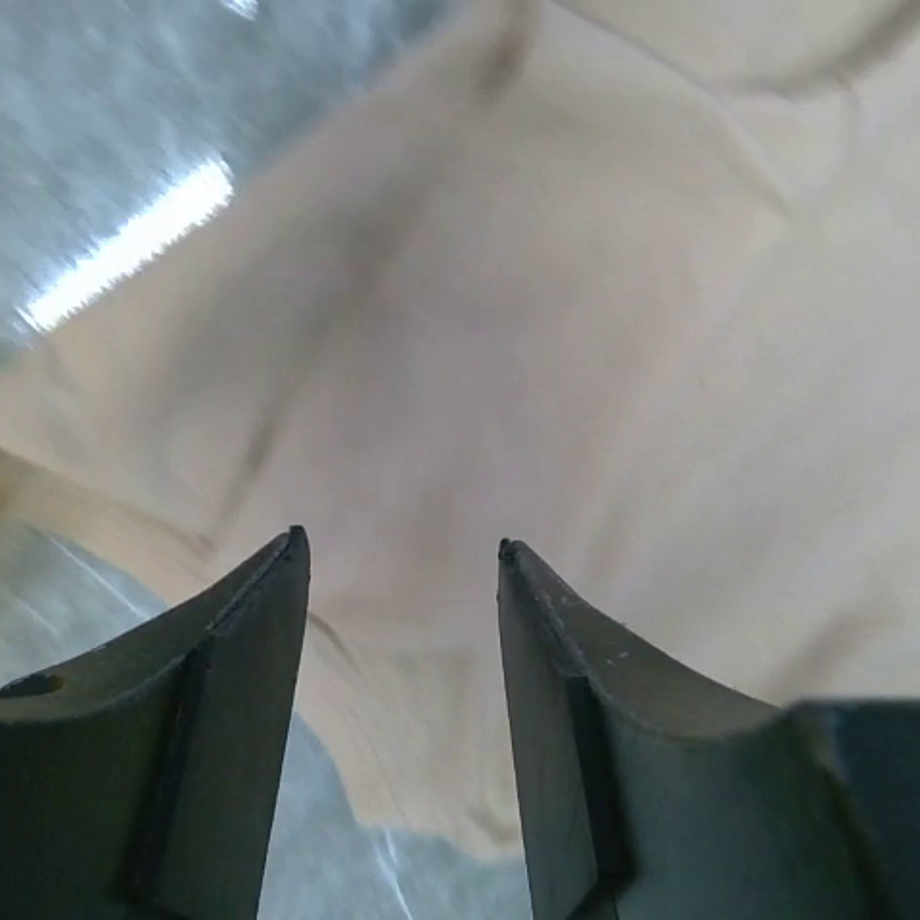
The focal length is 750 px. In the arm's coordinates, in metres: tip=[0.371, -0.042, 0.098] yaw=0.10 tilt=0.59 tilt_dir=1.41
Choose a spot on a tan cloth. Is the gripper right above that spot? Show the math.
Tan cloth: at (623, 298)
Spot straight below the gripper: (367, 438)
Offset right in the image: about 0.079 m
Offset up in the image: about 0.041 m
Image right, in the arm's axes = (cos(yaw), sin(yaw)) = (cos(0.10), sin(0.10)) = (0.995, 0.100)
Image up, in the arm's axes = (-sin(yaw), cos(yaw)) = (-0.100, 0.995)
Move = offset right * image right + offset up * image up = 0.079 * (0.995, 0.100) + 0.041 * (-0.100, 0.995) = (0.075, 0.049) m
Goal = tip + move = (0.371, -0.042) + (0.075, 0.049) = (0.446, 0.007) m
Distance to move = sqrt(0.075^2 + 0.049^2) = 0.090 m
Lined up (within 0.02 m)? 0.090 >= 0.02, so no
